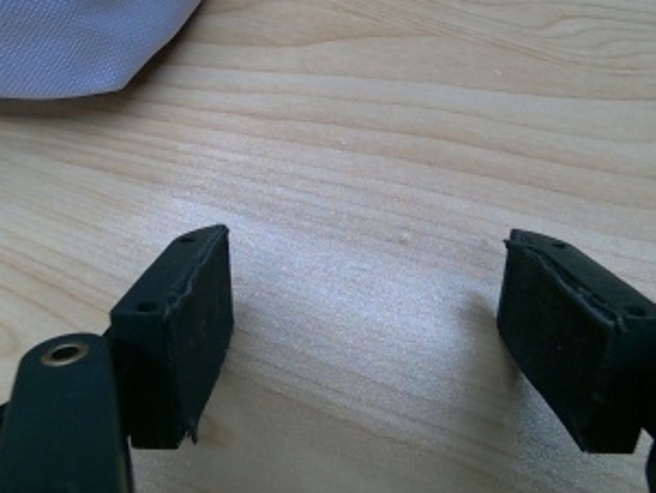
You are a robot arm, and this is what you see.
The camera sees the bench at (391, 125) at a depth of 0.135 m.
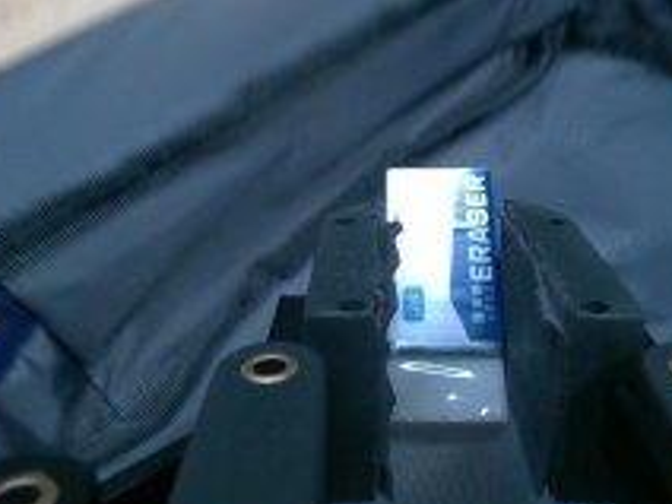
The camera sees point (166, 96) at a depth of 0.163 m.
